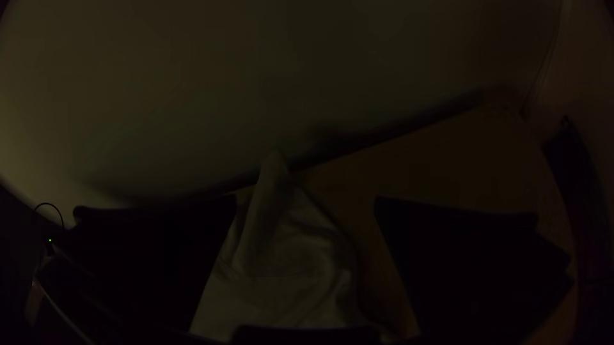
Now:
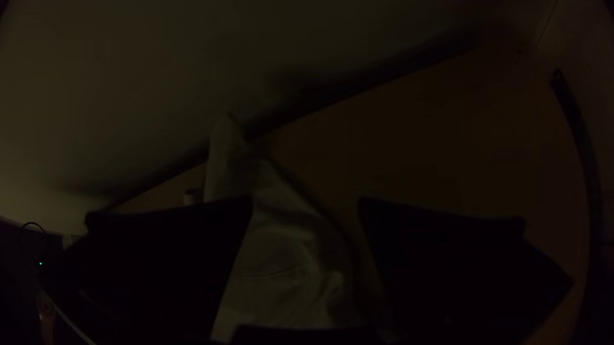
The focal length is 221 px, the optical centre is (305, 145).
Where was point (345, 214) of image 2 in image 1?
[355, 229]
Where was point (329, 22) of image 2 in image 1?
[354, 93]
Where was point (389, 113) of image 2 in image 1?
[392, 159]
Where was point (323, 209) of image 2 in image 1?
[339, 225]
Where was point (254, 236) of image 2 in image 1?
[284, 244]
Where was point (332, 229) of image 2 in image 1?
[345, 240]
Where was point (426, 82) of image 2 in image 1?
[421, 137]
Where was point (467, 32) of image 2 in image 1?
[460, 95]
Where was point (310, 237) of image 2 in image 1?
[328, 245]
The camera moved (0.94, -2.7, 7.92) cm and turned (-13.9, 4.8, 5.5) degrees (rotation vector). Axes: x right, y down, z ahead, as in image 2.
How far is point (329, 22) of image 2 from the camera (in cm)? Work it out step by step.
Same point in image 1: (354, 93)
Lens distortion: too large to triangulate
Depth ≈ 16.2 cm
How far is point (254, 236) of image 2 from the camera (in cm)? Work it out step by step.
Same point in image 1: (284, 244)
Lens distortion: too large to triangulate
Depth ≈ 20.1 cm
